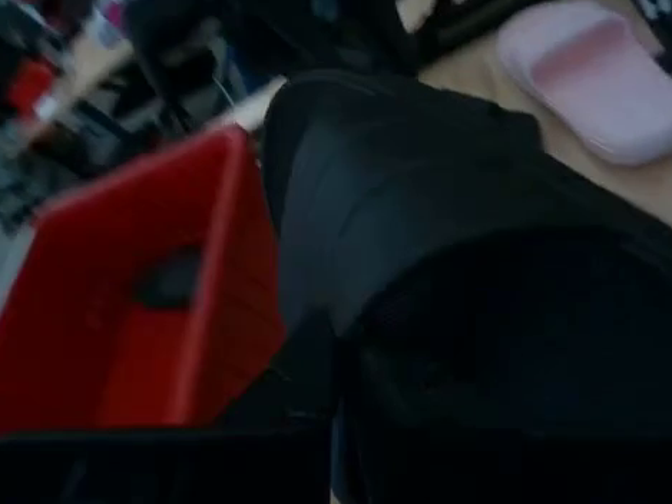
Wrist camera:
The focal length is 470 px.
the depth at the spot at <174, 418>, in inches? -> Roughly 13.8 inches.
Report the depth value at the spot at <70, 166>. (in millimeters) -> Roughly 2708 millimeters.
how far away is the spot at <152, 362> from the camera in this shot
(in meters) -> Roughly 0.683 meters.
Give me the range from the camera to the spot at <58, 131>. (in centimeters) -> Roughly 258.5 centimeters.
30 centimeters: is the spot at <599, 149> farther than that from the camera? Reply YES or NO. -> YES.
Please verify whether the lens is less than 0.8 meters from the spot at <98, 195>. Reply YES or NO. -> YES.
